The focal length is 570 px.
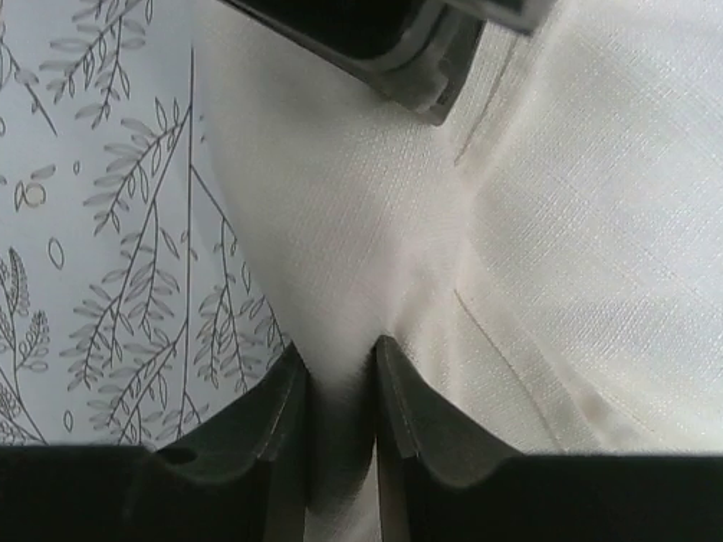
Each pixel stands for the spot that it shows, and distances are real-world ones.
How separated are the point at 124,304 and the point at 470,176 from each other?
3.94 inches

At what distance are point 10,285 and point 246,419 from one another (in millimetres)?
102

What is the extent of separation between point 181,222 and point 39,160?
4.2 cm

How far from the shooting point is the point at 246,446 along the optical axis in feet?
0.26

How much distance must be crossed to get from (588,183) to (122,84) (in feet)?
0.41

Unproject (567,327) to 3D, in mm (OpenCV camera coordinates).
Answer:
(56, 15, 155)

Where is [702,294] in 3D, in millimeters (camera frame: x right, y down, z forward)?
(93, 6, 155)

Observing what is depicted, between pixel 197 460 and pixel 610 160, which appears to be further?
pixel 610 160

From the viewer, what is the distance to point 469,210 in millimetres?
151

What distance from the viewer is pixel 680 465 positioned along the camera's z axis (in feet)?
0.11

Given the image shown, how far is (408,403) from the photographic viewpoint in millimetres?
98

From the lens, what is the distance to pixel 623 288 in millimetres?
154

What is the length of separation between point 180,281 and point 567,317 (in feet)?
0.35

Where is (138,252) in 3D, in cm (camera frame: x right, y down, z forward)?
(-6.1, -0.5, 15.2)

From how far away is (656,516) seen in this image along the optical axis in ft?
0.10

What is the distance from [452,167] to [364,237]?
31 millimetres

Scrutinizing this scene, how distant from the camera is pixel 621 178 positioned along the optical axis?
15.1 cm

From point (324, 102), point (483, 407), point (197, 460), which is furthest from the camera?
point (483, 407)

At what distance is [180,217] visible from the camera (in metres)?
0.15

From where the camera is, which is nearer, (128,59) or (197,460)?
(197,460)

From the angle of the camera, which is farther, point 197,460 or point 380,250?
point 380,250

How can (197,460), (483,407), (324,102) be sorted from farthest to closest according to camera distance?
1. (483,407)
2. (324,102)
3. (197,460)

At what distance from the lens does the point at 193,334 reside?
0.506 feet
